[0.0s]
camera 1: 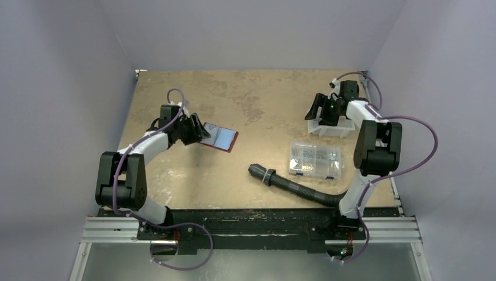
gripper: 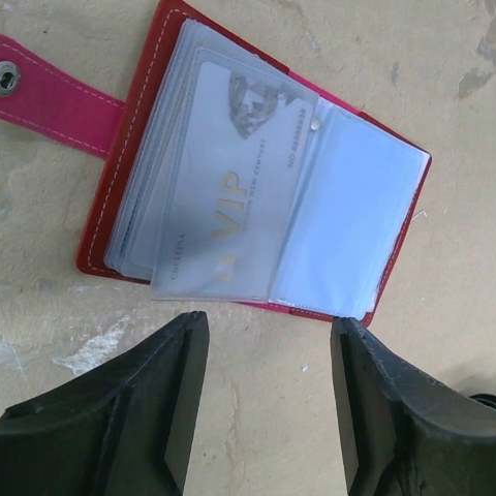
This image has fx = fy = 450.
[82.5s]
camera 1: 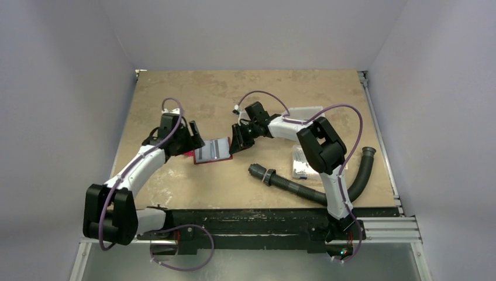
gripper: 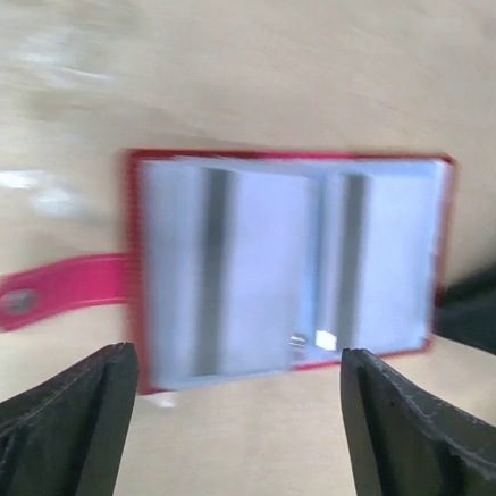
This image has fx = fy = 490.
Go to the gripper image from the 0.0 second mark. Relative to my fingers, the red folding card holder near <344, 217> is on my right.
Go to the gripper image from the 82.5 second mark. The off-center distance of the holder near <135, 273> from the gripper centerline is 0.045 meters to the left.
